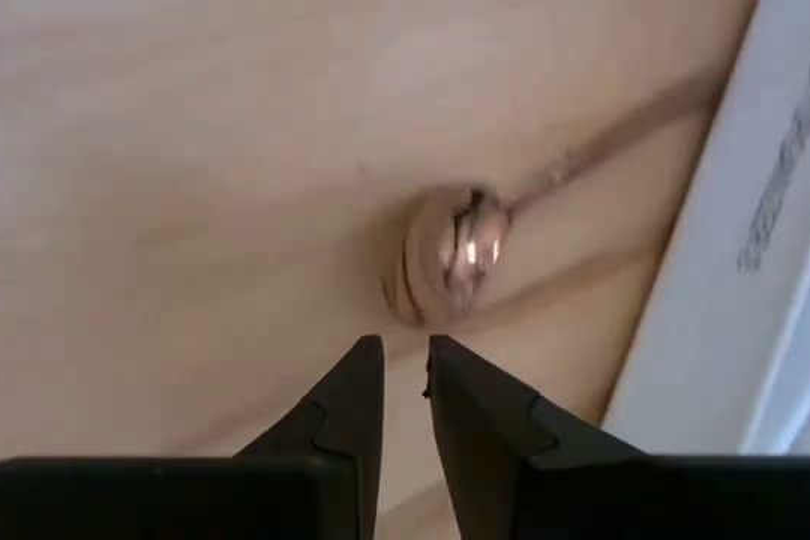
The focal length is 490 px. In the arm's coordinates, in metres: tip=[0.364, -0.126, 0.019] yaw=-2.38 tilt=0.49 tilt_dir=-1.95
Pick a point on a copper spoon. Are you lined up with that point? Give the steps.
Copper spoon: pixel (450, 258)
Going straight down, the gripper lands at: (356, 334)
Gap right in the picture ≈ 0.018 m
Gap up in the picture ≈ 0.022 m
Picture right, in the arm's axes = (cos(yaw), sin(yaw)) = (cos(-2.38), sin(-2.38)) = (-0.724, -0.690)
Picture up, in the arm's axes = (-sin(yaw), cos(yaw)) = (0.690, -0.724)
Move = gap right * picture right + gap up * picture up = 0.018 * (-0.724, -0.690) + 0.022 * (0.690, -0.724) = (0.002, -0.028) m
New position = tip + move = (0.364, -0.126) + (0.002, -0.028) = (0.366, -0.154) m
Length of the move = sqrt(0.002^2 + (-0.028)^2) = 0.028 m
Lined up (within 0.02 m)? 0.028 >= 0.02, so no
